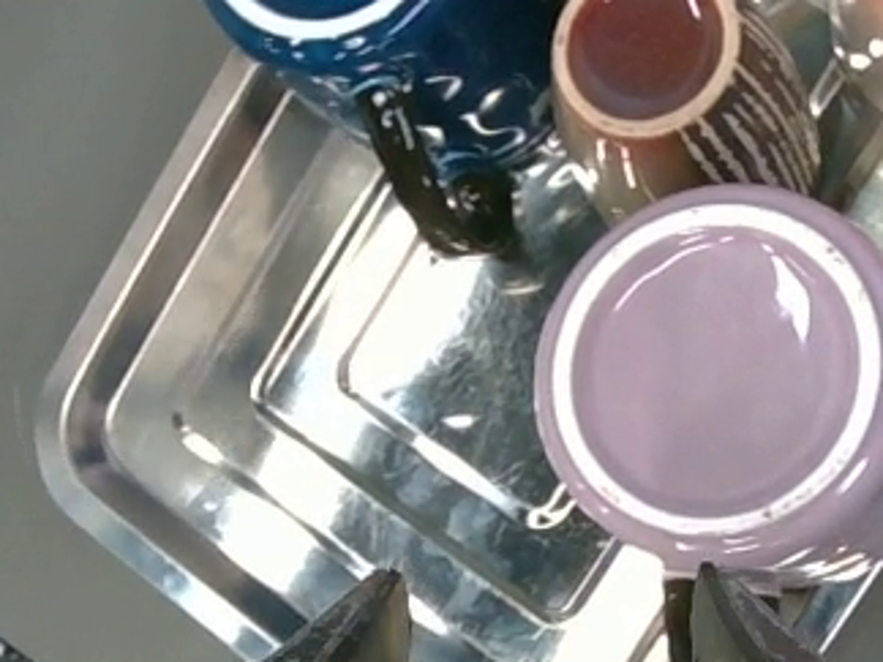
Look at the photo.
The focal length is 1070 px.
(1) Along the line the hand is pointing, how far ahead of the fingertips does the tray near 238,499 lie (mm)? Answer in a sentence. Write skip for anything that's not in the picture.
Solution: The tray near 238,499 lies ahead of the gripper tips, along the gripper axis, by 133 mm.
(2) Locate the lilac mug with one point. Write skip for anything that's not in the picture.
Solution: 737,371
